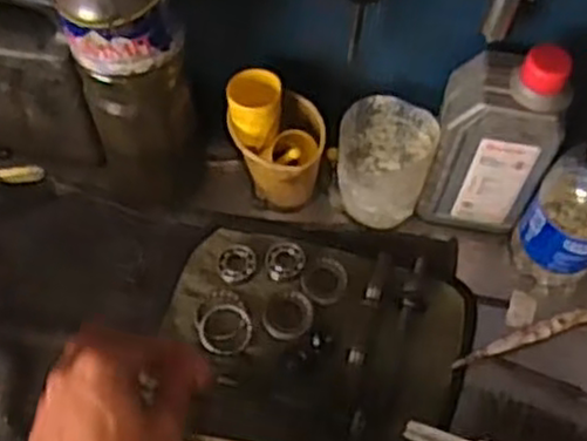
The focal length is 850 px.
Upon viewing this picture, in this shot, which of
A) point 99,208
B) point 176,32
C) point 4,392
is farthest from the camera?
point 99,208

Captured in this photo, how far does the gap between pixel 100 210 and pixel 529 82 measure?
0.348 m

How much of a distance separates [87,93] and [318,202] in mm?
209

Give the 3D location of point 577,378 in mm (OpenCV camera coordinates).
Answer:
(211, 117, 637)

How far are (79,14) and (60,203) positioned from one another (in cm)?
21.7

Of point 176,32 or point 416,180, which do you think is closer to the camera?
point 176,32

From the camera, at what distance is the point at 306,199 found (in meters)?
0.690

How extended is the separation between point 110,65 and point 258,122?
0.425ft

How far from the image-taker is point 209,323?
2.081ft

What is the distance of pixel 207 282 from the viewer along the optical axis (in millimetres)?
656

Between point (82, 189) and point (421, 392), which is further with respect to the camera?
point (82, 189)

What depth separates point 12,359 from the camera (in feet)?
2.053

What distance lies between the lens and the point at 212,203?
70.1 centimetres

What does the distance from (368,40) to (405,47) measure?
2.8cm

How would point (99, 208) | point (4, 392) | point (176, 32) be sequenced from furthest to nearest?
point (99, 208)
point (4, 392)
point (176, 32)

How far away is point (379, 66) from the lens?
24.81 inches

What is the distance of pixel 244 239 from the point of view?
67.0 centimetres

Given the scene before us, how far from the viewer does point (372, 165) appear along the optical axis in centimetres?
69.2

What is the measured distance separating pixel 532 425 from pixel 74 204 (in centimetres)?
38.9

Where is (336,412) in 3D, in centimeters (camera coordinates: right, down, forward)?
(3.0, 13.4, 59.7)

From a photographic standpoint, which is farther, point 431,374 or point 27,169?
point 27,169

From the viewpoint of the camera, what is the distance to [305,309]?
0.634m

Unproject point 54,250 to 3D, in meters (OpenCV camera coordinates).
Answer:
(-0.192, 0.024, 0.678)
